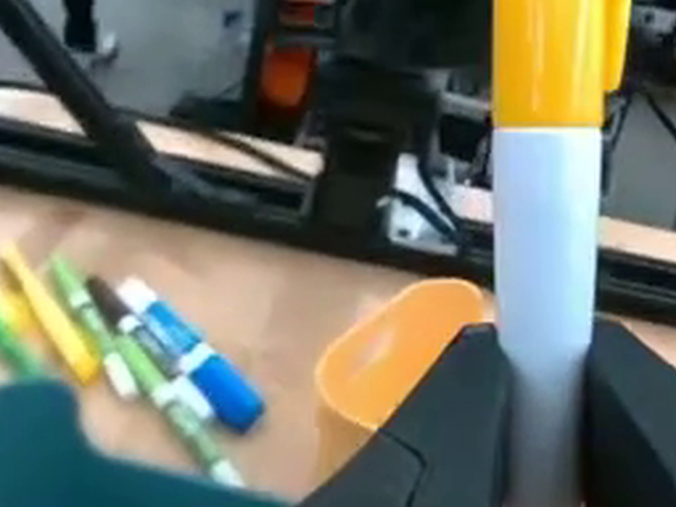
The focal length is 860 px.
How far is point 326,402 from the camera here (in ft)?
1.142

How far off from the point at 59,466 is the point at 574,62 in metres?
0.299

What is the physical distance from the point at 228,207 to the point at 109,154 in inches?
3.45

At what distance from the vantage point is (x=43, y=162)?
0.625 m

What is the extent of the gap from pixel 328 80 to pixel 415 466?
0.525 metres

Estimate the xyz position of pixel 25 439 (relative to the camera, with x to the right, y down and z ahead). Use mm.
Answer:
(-112, 67, 328)

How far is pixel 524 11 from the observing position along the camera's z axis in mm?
86

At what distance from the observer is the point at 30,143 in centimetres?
64.7

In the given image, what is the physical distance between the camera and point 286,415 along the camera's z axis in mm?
457

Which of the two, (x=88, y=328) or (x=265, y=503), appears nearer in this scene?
(x=265, y=503)

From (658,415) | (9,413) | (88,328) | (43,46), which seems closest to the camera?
(658,415)

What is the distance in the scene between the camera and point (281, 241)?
613mm

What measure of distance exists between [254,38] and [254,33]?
1.6 cm

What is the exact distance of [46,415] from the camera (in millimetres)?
330

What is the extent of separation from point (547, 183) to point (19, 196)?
1.876ft

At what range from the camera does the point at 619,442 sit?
8.1 centimetres

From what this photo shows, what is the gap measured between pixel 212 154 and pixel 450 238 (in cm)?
22.2

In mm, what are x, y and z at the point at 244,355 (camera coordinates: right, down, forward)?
(-51, 57, 496)

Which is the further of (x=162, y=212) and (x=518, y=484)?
(x=162, y=212)

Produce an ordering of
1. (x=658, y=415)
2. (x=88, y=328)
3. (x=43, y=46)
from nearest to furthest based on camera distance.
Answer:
1. (x=658, y=415)
2. (x=88, y=328)
3. (x=43, y=46)

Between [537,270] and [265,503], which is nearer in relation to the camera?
[537,270]

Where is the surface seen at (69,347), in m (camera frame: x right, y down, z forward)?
(-0.137, 0.048, 0.466)

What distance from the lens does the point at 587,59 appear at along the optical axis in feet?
0.283
